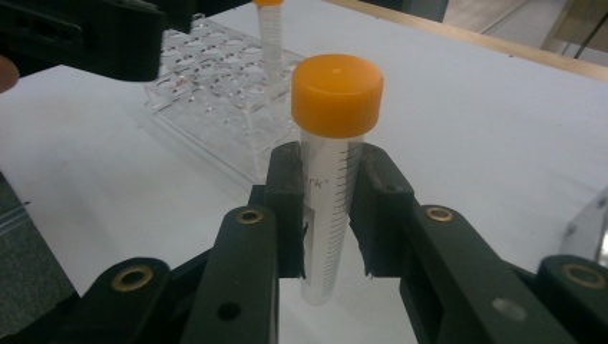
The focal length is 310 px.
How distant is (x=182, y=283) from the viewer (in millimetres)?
67

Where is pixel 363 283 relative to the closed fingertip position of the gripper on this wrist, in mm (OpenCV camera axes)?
(28, 62, 78)

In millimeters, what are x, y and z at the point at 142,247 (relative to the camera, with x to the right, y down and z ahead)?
(-108, 51, 209)

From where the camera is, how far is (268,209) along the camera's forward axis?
73mm

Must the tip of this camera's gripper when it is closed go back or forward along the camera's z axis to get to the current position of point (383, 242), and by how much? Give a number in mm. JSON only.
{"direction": "back", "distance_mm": 32}

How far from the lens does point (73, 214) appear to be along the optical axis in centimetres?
22.8

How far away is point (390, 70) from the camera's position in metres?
0.371

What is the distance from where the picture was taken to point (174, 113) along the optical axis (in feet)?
1.024

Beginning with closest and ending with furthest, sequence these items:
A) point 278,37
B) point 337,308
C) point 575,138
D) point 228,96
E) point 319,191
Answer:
point 319,191 → point 337,308 → point 228,96 → point 278,37 → point 575,138

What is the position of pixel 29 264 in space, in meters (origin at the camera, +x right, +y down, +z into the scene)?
(-0.829, 0.281, 0.936)

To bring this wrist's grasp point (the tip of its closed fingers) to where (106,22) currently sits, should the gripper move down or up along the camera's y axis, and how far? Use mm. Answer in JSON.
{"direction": "up", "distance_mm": 49}

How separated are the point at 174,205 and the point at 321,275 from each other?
16.4 cm

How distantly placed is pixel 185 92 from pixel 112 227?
0.133 m

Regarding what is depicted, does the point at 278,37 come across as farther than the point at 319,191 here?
Yes

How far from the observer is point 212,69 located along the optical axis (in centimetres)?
23.6

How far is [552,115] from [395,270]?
0.328m

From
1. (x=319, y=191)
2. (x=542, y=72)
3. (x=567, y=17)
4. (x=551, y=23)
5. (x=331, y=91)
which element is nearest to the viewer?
(x=331, y=91)

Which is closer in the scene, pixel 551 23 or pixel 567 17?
pixel 567 17

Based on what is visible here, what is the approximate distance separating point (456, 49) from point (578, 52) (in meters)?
1.212

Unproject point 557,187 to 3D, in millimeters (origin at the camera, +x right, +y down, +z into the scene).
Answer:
(199, 12, 243)

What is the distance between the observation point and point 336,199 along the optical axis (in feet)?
0.264

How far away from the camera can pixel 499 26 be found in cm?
222.8

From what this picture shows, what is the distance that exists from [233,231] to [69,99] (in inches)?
14.40

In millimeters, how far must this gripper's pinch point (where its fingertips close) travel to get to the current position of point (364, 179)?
32

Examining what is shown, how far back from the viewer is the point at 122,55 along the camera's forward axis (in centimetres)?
9.3

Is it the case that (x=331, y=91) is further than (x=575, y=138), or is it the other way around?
(x=575, y=138)
